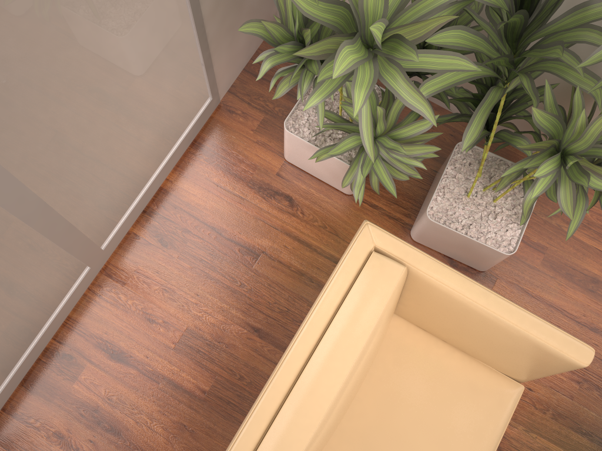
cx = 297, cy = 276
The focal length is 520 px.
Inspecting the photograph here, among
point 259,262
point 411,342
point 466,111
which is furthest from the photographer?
point 259,262

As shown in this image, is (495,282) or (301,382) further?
(495,282)

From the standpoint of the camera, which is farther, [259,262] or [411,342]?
[259,262]

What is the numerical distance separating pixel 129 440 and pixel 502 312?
167cm

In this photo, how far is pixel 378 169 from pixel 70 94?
116 cm

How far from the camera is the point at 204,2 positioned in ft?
6.84

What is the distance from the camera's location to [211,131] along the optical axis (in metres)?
2.68

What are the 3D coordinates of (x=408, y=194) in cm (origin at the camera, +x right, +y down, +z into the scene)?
(56, -41, 263)

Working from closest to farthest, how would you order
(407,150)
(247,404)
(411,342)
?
1. (407,150)
2. (411,342)
3. (247,404)

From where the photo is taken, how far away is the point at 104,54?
5.56 ft

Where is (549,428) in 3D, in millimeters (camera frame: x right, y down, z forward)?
(1156, 701, 2381)

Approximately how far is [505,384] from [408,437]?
0.44 metres

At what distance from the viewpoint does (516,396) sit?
6.59 ft

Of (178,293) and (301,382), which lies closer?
(301,382)

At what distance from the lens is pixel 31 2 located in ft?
4.36

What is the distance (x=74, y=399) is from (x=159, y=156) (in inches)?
46.4

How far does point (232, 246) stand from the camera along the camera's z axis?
2542mm

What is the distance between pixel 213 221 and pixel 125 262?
0.47 metres

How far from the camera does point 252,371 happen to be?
241 cm

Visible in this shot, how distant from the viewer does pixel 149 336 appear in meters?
2.43

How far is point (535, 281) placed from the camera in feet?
8.34

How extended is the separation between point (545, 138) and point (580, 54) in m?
0.40

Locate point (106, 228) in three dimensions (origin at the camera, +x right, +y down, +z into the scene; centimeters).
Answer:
(-86, -21, 232)
